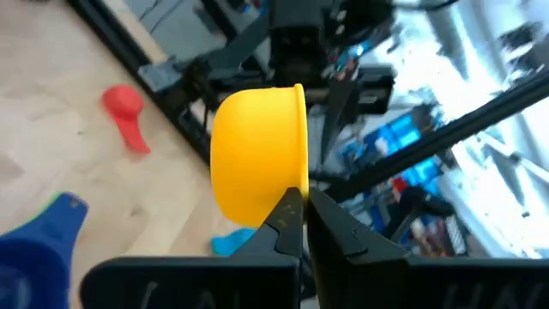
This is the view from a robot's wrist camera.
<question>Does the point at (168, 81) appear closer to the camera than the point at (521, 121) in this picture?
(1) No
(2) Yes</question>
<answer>2</answer>
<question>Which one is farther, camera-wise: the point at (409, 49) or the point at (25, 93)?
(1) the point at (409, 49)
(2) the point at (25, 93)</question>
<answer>1</answer>
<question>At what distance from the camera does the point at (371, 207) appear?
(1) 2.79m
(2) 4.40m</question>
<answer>2</answer>
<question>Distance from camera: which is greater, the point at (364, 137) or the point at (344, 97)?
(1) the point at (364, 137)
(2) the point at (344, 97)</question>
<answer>1</answer>
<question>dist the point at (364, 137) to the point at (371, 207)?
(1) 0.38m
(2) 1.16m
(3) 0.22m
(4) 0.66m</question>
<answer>2</answer>
